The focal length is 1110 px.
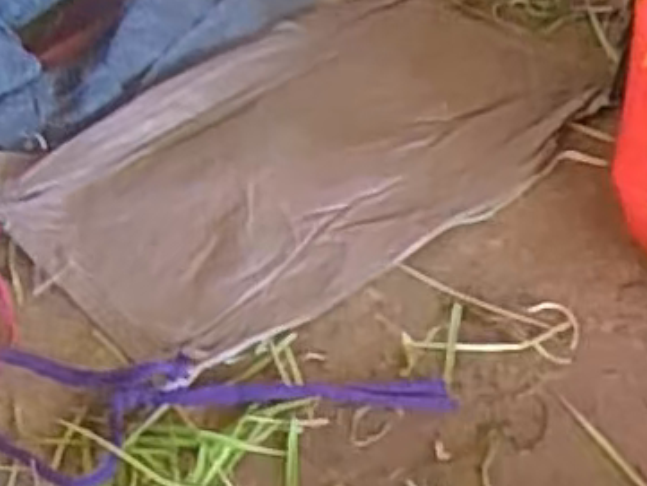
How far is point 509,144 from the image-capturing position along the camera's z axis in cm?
127.8

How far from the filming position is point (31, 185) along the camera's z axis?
1146 millimetres

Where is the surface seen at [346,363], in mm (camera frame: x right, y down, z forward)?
(22, 113, 1044)

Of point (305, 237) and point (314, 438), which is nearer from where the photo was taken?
point (314, 438)

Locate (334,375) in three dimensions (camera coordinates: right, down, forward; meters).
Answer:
(0.010, 0.124, 1.036)

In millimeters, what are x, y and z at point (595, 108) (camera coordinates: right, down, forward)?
(320, -158, 1326)

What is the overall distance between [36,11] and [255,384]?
59.0cm

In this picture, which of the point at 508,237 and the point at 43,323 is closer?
the point at 43,323

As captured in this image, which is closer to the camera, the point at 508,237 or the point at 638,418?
the point at 638,418

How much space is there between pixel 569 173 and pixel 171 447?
0.561 metres

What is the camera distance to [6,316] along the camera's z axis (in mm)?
1051

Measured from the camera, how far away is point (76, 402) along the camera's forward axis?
0.978 metres

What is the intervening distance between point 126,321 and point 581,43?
719mm

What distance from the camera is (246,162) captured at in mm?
1201

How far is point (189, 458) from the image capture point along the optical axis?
94.0cm

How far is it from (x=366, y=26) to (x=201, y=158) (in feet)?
1.208

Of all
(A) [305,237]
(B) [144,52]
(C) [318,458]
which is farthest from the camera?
(B) [144,52]

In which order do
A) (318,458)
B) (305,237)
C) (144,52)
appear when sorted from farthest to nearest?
(144,52)
(305,237)
(318,458)

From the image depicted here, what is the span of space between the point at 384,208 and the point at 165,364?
319mm

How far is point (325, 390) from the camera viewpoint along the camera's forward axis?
3.305 ft

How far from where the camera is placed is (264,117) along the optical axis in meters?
1.272

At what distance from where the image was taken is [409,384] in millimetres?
1021

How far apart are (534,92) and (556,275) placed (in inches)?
12.18
